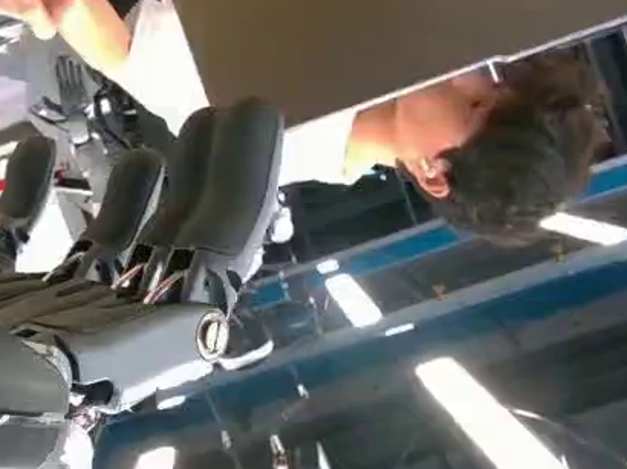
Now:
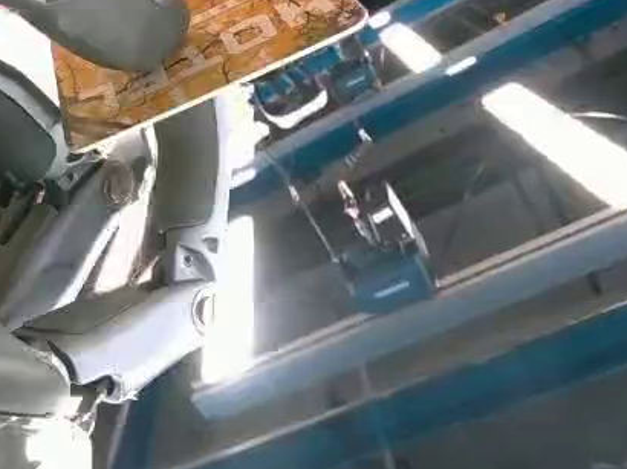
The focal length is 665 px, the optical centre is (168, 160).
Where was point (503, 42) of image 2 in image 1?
[441, 313]
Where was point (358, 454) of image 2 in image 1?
out of view
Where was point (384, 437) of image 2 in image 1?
out of view
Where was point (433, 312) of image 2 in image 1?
out of view
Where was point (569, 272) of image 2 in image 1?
out of view
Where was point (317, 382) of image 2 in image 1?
out of view
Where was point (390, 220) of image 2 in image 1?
out of view
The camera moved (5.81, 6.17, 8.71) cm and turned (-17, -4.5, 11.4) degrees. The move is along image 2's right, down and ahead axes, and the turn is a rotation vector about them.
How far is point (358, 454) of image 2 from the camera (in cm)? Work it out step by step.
Same point in image 1: out of view, so can't triangulate
Estimated depth ≈ 214.9 cm
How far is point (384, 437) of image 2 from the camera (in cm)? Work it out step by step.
Same point in image 1: out of view, so can't triangulate
Estimated depth ≈ 211.1 cm
